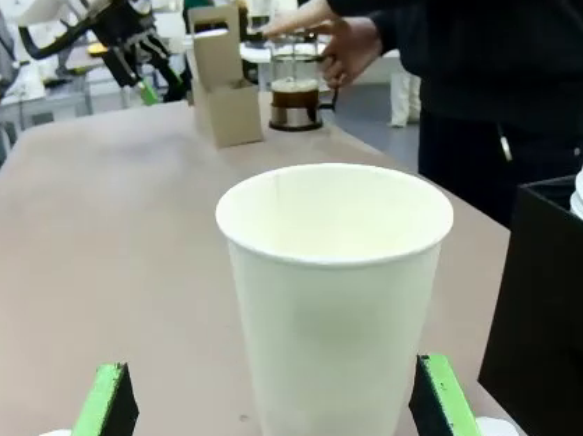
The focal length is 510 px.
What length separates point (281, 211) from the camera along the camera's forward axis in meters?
0.228

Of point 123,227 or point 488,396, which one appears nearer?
point 488,396

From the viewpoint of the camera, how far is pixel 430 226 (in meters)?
0.195

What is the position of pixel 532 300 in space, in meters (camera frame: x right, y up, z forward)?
(0.137, -0.045, 0.264)

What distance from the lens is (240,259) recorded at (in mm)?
173

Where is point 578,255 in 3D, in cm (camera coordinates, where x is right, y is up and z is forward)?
(14.4, -1.7, 22.6)

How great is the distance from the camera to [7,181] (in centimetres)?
73.2

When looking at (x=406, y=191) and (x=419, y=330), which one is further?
(x=406, y=191)

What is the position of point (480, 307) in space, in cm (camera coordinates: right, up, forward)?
(16.0, -7.3, 40.4)

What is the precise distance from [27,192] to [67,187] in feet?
0.215

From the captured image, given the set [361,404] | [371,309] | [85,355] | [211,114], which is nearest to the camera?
[371,309]

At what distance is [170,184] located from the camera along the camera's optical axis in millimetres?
674

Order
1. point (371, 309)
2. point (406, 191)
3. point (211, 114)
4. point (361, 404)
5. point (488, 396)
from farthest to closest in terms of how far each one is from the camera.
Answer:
point (211, 114)
point (488, 396)
point (406, 191)
point (361, 404)
point (371, 309)

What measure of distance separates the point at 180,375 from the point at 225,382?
1.31 inches

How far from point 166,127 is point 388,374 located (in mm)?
856

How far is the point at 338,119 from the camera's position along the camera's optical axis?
14.753 feet

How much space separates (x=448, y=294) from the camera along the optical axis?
1.388 feet

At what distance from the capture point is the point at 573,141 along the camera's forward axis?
0.605 m

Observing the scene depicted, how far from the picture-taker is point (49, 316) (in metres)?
0.400

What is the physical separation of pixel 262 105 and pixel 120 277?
70.1 cm

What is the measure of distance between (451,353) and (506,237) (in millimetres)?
212

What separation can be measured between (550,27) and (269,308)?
22.15 inches

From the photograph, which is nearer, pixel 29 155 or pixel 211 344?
pixel 211 344
